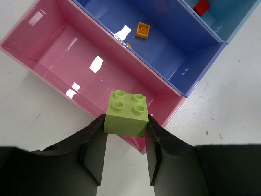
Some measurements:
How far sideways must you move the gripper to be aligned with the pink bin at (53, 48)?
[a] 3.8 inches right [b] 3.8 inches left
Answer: [b]
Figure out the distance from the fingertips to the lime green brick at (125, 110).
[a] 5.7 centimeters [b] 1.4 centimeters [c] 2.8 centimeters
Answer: [c]
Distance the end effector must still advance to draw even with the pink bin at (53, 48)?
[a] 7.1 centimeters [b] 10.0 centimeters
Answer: [b]
